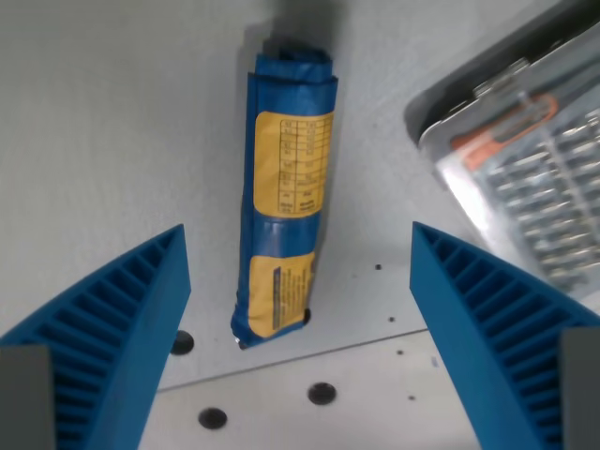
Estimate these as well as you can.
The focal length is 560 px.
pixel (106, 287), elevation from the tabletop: 16.8 centimetres
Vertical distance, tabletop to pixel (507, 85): 1.6 centimetres
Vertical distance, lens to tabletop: 26.7 centimetres
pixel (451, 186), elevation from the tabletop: 2.1 centimetres
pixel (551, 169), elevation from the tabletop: 2.0 centimetres
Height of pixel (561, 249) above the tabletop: 1.9 centimetres
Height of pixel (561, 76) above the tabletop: 1.8 centimetres
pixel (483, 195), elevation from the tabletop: 2.1 centimetres
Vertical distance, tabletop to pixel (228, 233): 0.0 centimetres
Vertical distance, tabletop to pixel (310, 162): 3.0 centimetres
